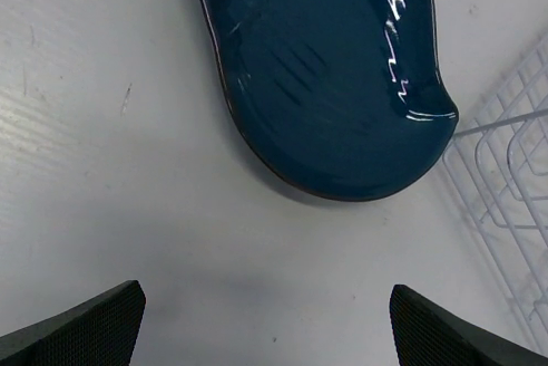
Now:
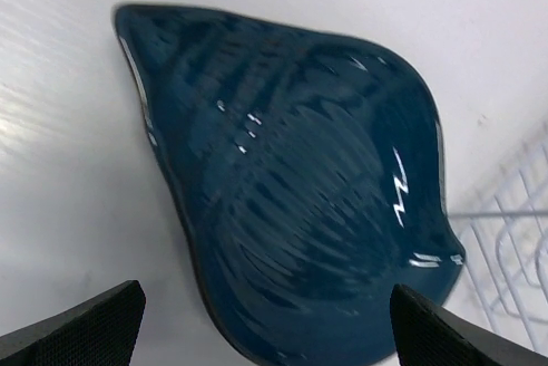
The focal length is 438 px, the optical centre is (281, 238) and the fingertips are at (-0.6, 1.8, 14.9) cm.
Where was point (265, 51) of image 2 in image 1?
out of view
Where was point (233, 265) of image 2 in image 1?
[254, 83]
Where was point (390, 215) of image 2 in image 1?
[386, 70]
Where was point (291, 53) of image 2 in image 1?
out of view
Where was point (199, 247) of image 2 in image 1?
[227, 58]
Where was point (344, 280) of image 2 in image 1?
[349, 122]
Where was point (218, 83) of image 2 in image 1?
out of view
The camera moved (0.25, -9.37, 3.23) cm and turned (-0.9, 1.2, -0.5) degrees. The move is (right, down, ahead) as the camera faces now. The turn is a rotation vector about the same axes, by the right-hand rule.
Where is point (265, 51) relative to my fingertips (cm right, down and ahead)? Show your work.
Same point in image 1: out of view, so can't triangulate
Estimated depth ~ 18.1 cm
Right of the camera = (x - centre x) * depth / focal length = (265 - 281) * 18.1 / 438 = -0.7 cm
Down from the camera = (y - centre y) * depth / focal length = (51 - 238) * 18.1 / 438 = -7.7 cm
Offset = (right, down, depth) - fingertips = (-0.7, -7.7, 18.1) - (-0.6, 1.8, 14.9) = (-0.1, -9.5, 3.2) cm
If I closed now, would that point be between the fingertips? no
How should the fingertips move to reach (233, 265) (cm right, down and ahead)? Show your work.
Same point in image 1: (254, 83)
Lens distortion: small
Without the rotation = (254, 83) rotated by (0.9, -1.2, 0.5) degrees = (246, 75)
Disparity in y = 75 - 265 = -190 px
Pixels from centre = 75 - 238 = -163 px
Depth = (focal length * move down - pixels from centre * move ahead) / disparity = (438 * (-9.37) - (-163) * 3.23) / (-190) = (-4104.06 - (-526.49)) / (-190) = -3577.57 / (-190) = 18.8 cm
Right of the camera = (x - centre x) * depth / focal length = (233 - 281) * 18.8 / 438 = -2.1 cm
Down from the camera = (y - centre y) * depth / focal length = (265 - 238) * 18.8 / 438 = 1.2 cm
Offset = (right, down, depth) - fingertips = (-2.1, 1.2, 18.8) - (-0.6, 1.8, 14.9) = (-1.5, -0.6, 3.9) cm
If I closed now, would that point be between the fingertips? no
